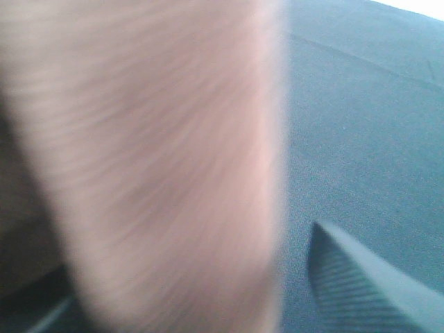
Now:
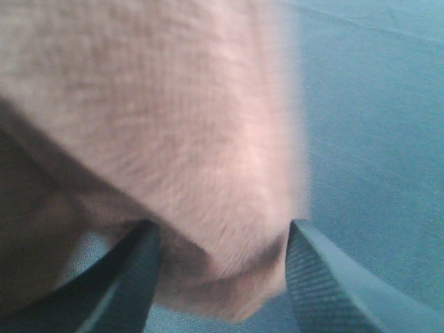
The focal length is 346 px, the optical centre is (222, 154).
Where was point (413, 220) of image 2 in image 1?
[437, 264]
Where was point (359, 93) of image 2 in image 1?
[393, 139]
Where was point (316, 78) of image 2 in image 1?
[352, 121]
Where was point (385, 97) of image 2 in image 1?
[418, 145]
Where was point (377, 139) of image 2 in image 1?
[407, 184]
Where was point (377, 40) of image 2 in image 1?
[413, 89]
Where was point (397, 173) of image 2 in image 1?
[425, 218]
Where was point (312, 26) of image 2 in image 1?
[352, 71]
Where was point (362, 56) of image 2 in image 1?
[398, 104]
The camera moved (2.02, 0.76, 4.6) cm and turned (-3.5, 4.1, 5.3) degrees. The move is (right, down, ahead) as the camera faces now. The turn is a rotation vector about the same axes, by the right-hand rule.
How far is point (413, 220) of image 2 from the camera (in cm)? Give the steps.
Match in image 1: (437, 264)
Lens distortion: small
Without the rotation = (437, 264) rotated by (3.5, -4.1, -5.3) degrees = (409, 219)
Shift in x = 409 − 413 = -4 px, too small to triangulate
Depth by eye ≈ 33.7 cm
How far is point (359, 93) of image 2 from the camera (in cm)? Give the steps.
Match in image 1: (393, 139)
Lens distortion: small
Without the rotation = (393, 139) rotated by (3.5, -4.1, -5.3) degrees = (361, 104)
Shift in y = 104 − 93 = 11 px
Pixels from centre = 104 − 154 = -50 px
Depth = (focal length × move down − pixels from centre × move ahead) ÷ shift = (346 × 0.76 − (-50) × 4.6) ÷ 11 = (262.96 − (-230)) ÷ 11 = 492.96 ÷ 11 = 44.8 cm
